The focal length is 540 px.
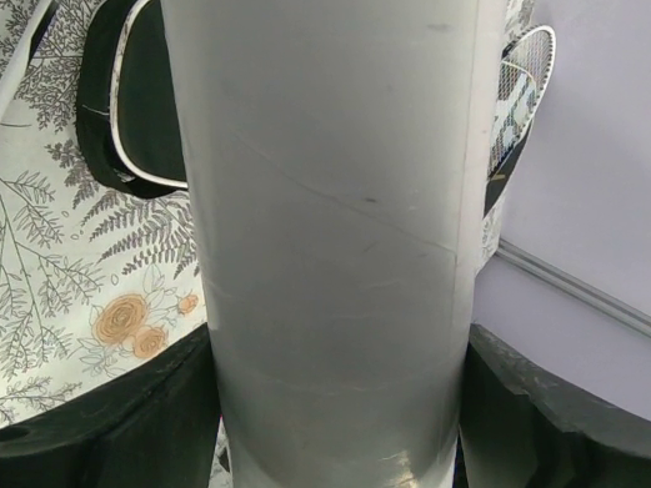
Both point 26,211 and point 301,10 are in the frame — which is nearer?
point 301,10

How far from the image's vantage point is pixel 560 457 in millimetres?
72

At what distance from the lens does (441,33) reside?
0.077m

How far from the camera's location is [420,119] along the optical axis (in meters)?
0.081

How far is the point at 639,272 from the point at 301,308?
0.943m

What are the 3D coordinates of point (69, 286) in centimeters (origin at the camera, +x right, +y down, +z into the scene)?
(-15.2, 2.5, 32.5)

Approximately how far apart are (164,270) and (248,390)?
287mm

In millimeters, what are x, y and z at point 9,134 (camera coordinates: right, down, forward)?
(-147, -51, 259)

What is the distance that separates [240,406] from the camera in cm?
11.3

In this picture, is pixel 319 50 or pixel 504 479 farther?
pixel 504 479

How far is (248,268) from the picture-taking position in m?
0.094

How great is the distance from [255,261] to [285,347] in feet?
0.057

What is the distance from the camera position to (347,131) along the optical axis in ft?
0.263

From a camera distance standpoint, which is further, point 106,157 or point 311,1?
point 106,157

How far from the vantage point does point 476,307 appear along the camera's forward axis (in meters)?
1.054

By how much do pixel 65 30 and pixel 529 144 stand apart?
29.48 inches

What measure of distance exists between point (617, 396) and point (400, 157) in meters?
0.996

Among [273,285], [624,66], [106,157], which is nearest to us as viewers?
[273,285]

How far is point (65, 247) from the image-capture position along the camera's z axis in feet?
1.018

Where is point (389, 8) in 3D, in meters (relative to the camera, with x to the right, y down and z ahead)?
(0.009, -0.032, 0.073)

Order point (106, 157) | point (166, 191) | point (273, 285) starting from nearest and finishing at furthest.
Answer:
point (273, 285) → point (106, 157) → point (166, 191)

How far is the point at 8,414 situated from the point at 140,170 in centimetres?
17.9

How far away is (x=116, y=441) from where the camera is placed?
74 mm
